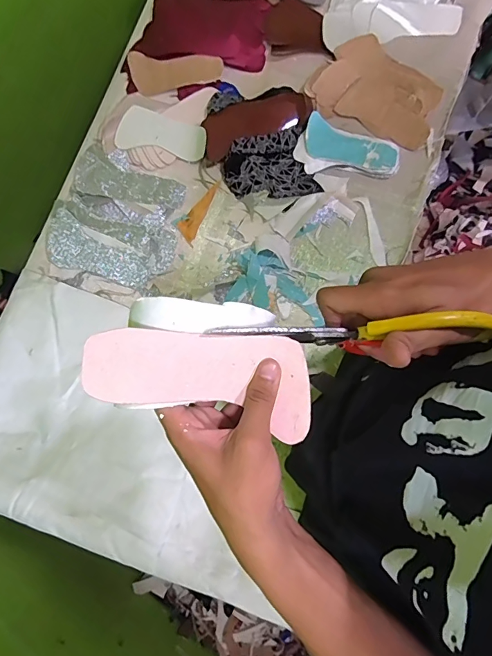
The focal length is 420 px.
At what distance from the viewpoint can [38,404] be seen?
2.179 ft

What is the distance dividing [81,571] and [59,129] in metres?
1.173

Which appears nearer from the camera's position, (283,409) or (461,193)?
(283,409)

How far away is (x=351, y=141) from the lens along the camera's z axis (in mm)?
729

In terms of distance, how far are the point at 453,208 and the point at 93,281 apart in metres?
1.370

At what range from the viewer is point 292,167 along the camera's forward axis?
727 millimetres

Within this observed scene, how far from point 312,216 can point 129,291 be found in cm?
34.0

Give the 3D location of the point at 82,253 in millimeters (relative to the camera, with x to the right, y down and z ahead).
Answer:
(-273, -125, 696)

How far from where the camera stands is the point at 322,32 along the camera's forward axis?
30.08 inches

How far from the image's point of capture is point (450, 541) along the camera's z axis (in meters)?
0.252

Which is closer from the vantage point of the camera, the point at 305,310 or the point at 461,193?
the point at 305,310

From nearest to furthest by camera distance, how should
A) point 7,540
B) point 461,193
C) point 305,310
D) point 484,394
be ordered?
point 484,394, point 305,310, point 7,540, point 461,193

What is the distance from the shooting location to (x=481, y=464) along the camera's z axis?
0.803ft

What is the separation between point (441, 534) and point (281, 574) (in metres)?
0.106

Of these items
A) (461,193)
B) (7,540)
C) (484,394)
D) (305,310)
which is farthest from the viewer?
(461,193)

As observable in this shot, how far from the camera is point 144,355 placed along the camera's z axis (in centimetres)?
28.4

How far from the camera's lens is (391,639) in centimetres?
29.3

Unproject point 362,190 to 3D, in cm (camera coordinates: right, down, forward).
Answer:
(20.6, -24.3, 74.1)

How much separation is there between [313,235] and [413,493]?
506 mm

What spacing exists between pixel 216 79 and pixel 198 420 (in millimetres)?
690

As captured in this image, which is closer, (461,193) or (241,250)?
(241,250)

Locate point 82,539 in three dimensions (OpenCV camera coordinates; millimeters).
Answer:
(-250, 321, 629)

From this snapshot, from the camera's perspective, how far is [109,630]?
3.029ft
